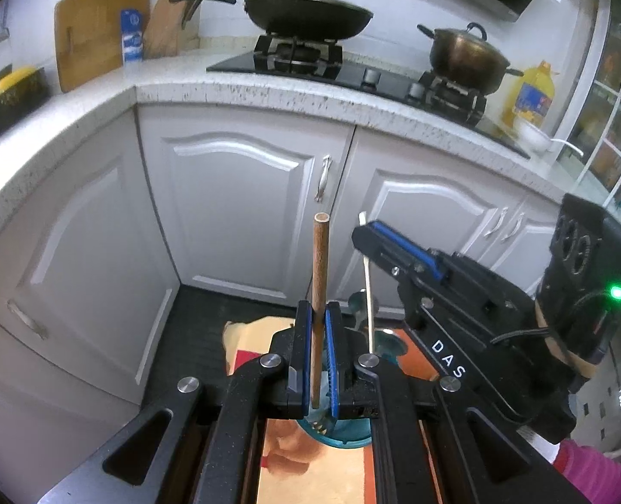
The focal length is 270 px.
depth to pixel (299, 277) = 0.77 meters
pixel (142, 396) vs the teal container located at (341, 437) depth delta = 0.39 meters
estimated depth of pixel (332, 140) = 0.45 meters
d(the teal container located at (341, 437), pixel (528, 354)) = 0.19 meters
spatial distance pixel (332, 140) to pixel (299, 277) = 0.44 meters
